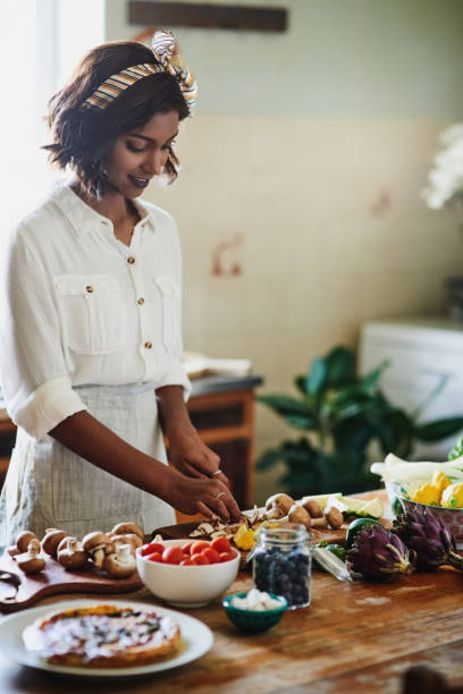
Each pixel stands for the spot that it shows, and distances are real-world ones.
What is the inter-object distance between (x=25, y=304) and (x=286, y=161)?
2.36 meters

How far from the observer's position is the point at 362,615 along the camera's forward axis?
4.97ft

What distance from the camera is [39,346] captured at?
194 cm

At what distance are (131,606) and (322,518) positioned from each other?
24.8 inches

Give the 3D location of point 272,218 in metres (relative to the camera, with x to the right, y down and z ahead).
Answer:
(0.17, -0.53, 4.13)

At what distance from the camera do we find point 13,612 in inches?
58.4

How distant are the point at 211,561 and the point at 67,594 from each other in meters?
0.24

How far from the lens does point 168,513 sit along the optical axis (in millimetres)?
2238

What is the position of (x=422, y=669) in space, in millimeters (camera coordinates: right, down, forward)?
(201, 339, 1045)

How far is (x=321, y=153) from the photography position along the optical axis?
4.23 metres

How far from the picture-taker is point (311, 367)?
4.15 m

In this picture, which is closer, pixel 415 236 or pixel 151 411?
pixel 151 411

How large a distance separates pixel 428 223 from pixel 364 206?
1.41ft

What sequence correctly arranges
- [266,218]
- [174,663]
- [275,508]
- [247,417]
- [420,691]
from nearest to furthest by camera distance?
[420,691], [174,663], [275,508], [247,417], [266,218]

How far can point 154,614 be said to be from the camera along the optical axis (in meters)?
1.38

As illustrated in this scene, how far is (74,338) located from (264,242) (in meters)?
2.16

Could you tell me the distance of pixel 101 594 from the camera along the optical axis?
1.56 metres

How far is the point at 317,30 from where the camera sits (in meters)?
4.12

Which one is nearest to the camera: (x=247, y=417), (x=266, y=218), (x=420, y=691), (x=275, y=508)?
(x=420, y=691)

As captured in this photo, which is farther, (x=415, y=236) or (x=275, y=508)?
(x=415, y=236)

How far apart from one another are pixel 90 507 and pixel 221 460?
51.9 inches

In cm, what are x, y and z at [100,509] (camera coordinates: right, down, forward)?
(-28, 35, 213)

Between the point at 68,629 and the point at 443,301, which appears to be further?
the point at 443,301
